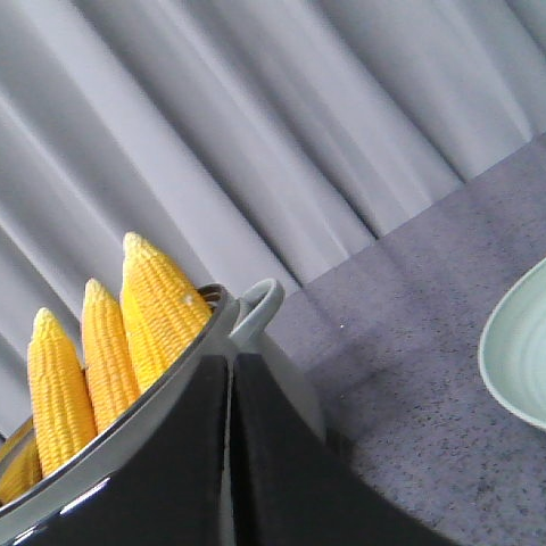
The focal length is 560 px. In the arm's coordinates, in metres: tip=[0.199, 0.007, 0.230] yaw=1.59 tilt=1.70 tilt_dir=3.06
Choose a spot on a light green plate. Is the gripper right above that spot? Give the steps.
Light green plate: at (538, 338)
Going straight down, the gripper lands: below the image
Error right in the image: about 0.106 m
Error up in the image: about 0.209 m
Image right, in the arm's axes = (cos(yaw), sin(yaw)) = (cos(1.59), sin(1.59)) = (-0.019, 1.000)
Image up, in the arm's axes = (-sin(yaw), cos(yaw)) = (-1.000, -0.019)
Move = error right * image right + error up * image up = 0.106 * (-0.019, 1.000) + 0.209 * (-1.000, -0.019) = (-0.211, 0.102) m
Target = tip + move = (0.199, 0.007) + (-0.211, 0.102) = (-0.012, 0.109) m
Distance to move = sqrt((-0.211)^2 + 0.102^2) = 0.234 m
Lined up (within 0.02 m)? 0.234 >= 0.02, so no
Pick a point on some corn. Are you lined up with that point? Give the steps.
Corn: at (166, 313)
Going straight down, the gripper lands: below the image
Error right in the image: about -0.080 m
Error up in the image: about 0.284 m
Image right, in the arm's axes = (cos(yaw), sin(yaw)) = (cos(1.59), sin(1.59)) = (-0.019, 1.000)
Image up, in the arm's axes = (-sin(yaw), cos(yaw)) = (-1.000, -0.019)
Move = error right * image right + error up * image up = -0.080 * (-0.019, 1.000) + 0.284 * (-1.000, -0.019) = (-0.282, -0.085) m
Target = tip + move = (0.199, 0.007) + (-0.282, -0.085) = (-0.083, -0.078) m
Distance to move = sqrt((-0.282)^2 + (-0.085)^2) = 0.295 m
Lined up (within 0.02 m)? 0.295 >= 0.02, so no
